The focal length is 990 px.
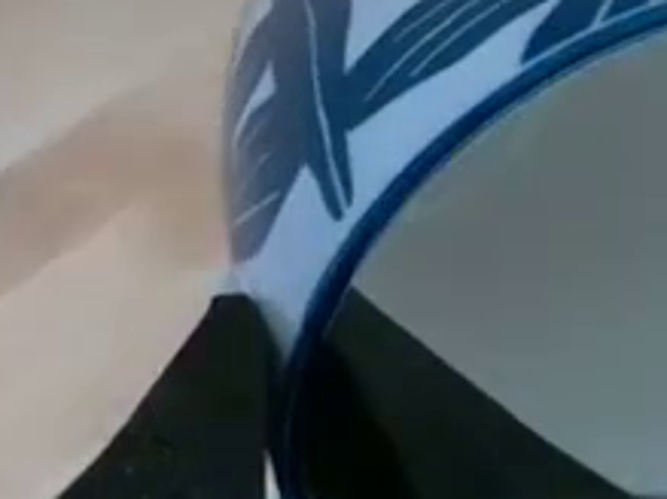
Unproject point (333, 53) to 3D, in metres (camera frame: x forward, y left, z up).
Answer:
(0.112, 0.000, 0.023)

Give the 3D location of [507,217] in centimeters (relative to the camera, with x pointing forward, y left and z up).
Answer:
(13.9, -2.3, 0.5)

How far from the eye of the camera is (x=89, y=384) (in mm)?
446

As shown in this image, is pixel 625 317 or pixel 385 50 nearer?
pixel 385 50

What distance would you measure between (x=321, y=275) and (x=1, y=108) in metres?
0.321

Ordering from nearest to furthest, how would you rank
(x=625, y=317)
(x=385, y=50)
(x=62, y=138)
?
(x=385, y=50), (x=625, y=317), (x=62, y=138)

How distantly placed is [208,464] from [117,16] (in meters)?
0.350

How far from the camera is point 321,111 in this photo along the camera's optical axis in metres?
0.107

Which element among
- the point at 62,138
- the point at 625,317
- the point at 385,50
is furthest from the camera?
the point at 62,138

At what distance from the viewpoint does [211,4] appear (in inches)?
16.11

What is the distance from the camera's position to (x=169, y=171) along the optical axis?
427mm

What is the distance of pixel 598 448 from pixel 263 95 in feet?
0.222

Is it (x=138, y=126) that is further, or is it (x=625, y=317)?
(x=138, y=126)

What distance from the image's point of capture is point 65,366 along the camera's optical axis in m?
0.436

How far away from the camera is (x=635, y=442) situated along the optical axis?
0.476 feet

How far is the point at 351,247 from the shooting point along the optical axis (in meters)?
0.090

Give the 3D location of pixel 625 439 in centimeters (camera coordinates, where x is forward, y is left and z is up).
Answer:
(14.5, -3.9, -2.6)

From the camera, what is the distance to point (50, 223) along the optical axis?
407mm

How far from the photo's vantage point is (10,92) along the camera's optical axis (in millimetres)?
377

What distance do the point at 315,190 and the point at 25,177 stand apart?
1.056 ft

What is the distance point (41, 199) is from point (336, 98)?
1.049ft
